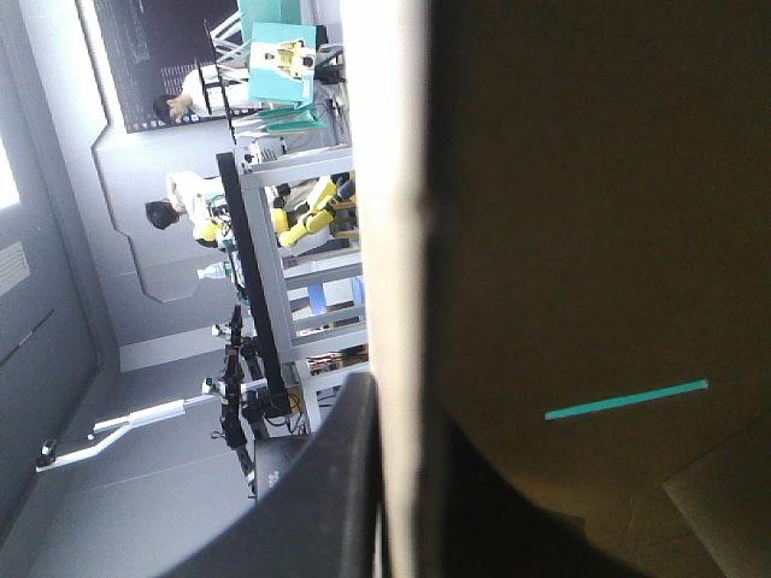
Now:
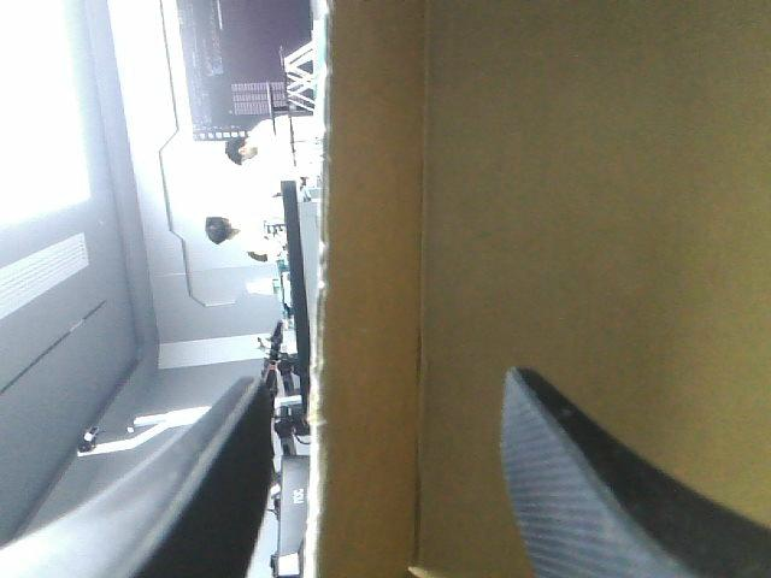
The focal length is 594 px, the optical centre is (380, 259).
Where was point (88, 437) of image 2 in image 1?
[45, 451]
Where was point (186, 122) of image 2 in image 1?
[116, 114]
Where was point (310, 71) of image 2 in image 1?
[239, 43]
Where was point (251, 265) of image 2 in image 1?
[202, 254]
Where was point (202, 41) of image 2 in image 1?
[123, 26]
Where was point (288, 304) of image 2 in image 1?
[241, 284]
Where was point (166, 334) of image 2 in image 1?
[125, 335]
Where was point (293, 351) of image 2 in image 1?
[253, 333]
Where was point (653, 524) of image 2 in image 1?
on the gripper
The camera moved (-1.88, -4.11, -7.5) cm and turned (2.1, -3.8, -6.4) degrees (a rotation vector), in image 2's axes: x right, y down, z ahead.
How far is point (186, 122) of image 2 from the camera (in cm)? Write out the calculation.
Same point in image 1: (116, 114)
Lens distortion: small
Without the rotation = (116, 114) rotated by (-2.1, 3.8, 6.4) degrees = (180, 115)
Shift in y = 115 - 122 = -7 px, too small to triangulate
Depth by eye ≈ 513.0 cm
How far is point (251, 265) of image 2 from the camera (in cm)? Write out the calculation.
Same point in image 1: (202, 254)
Lens distortion: small
Without the rotation = (202, 254) rotated by (-2.1, 3.8, 6.4) degrees = (245, 258)
Shift in y = 258 - 265 = -7 px, too small to triangulate
Depth by eye ≈ 528.1 cm
